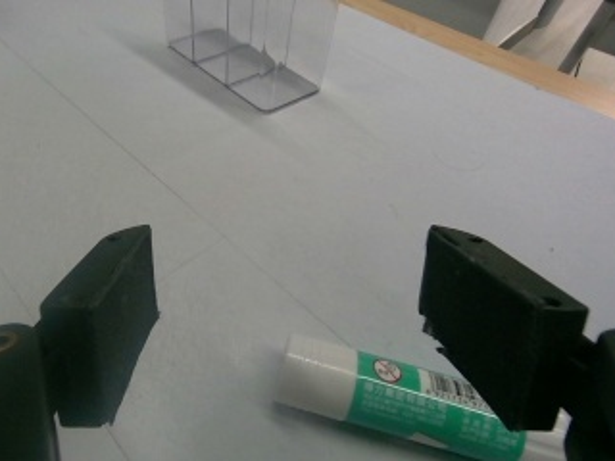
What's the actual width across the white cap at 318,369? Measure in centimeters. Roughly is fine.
3
